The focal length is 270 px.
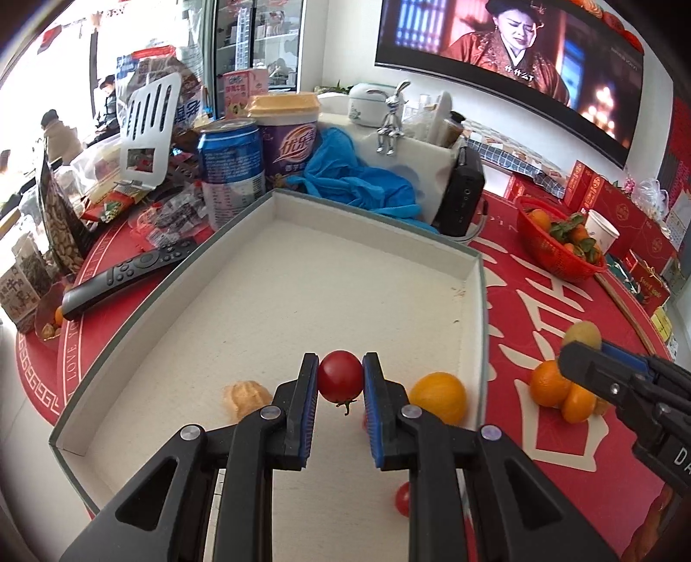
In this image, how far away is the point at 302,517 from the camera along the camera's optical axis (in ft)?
0.32

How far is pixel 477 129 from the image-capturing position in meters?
1.19

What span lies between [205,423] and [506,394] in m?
0.20

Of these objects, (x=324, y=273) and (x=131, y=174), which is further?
(x=131, y=174)

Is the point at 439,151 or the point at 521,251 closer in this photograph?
the point at 439,151

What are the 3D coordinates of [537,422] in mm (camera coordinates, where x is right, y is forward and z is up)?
(147, 138, -93)

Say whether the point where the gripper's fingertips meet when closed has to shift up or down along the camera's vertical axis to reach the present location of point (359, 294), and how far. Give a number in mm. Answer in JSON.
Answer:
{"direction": "up", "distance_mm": 36}

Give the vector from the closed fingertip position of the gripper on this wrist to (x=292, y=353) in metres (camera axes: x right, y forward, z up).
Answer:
(-0.030, 0.034, -0.002)

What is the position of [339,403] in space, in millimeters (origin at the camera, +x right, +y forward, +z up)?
(0, 110, -47)

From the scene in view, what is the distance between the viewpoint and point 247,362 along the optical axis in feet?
0.51

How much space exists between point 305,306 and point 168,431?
128 millimetres

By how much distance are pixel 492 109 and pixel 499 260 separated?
1689mm

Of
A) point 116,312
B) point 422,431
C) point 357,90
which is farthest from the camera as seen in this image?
point 357,90

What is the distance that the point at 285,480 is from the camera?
11.0 cm

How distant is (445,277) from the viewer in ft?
0.75

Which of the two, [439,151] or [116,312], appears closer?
[116,312]

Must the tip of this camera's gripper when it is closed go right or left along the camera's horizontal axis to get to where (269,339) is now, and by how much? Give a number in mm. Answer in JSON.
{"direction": "left", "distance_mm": 46}

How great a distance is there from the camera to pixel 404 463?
6.5 centimetres

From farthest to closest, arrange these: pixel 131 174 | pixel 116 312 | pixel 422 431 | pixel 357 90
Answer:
pixel 131 174 → pixel 357 90 → pixel 116 312 → pixel 422 431

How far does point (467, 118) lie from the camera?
131.3 centimetres

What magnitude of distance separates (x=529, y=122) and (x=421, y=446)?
1.98 m

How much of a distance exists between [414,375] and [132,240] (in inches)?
12.95

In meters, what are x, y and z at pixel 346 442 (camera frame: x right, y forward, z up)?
(0.004, 0.128, -0.080)

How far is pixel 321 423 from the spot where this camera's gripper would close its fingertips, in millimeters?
37

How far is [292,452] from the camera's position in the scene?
0.07 metres

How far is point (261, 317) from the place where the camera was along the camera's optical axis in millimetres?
181

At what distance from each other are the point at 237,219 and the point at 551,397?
0.930 feet
